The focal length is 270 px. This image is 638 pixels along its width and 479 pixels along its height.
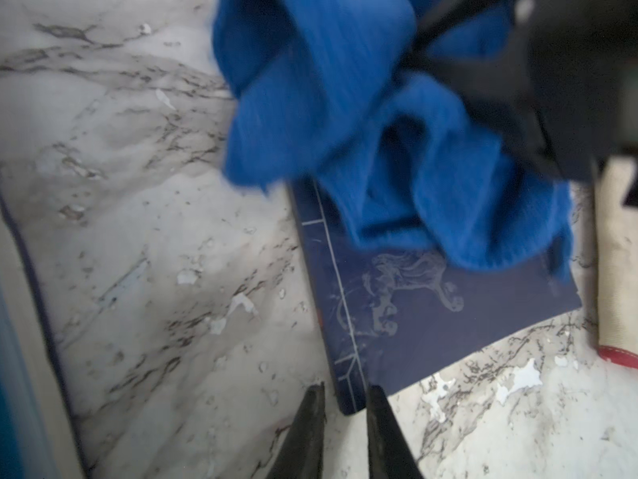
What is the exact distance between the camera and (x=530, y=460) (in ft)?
0.397

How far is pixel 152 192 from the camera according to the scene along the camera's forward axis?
0.097m

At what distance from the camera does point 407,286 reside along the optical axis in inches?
4.44

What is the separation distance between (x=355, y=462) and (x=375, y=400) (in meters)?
0.034

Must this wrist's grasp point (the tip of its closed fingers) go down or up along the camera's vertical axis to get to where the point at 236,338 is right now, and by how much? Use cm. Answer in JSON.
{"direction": "up", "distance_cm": 1.9}

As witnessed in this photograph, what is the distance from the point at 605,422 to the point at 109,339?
9.66 inches

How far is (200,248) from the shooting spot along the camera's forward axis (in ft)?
0.320

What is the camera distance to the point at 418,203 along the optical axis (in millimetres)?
91

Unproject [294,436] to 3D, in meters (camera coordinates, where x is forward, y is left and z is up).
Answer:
(0.070, 0.006, -0.048)

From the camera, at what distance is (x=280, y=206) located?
109mm

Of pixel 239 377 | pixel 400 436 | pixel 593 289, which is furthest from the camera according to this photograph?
pixel 593 289

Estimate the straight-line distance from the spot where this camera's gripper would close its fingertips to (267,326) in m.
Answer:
0.033

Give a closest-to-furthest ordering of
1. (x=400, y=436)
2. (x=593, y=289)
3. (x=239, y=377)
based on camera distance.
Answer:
(x=400, y=436)
(x=239, y=377)
(x=593, y=289)

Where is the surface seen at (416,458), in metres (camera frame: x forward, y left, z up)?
(0.104, -0.039, -0.082)

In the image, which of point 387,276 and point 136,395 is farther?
point 387,276

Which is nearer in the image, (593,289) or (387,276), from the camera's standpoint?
(387,276)

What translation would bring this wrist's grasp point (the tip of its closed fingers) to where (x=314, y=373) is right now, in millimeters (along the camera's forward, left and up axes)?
(4, 8, 5)

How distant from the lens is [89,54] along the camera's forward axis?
100 millimetres

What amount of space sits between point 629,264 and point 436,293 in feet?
0.480

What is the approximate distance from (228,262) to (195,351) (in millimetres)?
29

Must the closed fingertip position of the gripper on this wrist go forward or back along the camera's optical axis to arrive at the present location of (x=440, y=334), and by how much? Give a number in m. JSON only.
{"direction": "forward", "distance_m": 0.021}

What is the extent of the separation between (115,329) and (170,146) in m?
0.060

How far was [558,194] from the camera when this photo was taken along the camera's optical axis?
9.8 centimetres

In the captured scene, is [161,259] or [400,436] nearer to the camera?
[400,436]

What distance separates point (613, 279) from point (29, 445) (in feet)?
0.865

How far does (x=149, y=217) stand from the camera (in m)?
0.095

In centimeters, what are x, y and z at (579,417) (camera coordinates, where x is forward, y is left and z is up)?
(13.6, -14.3, -9.2)
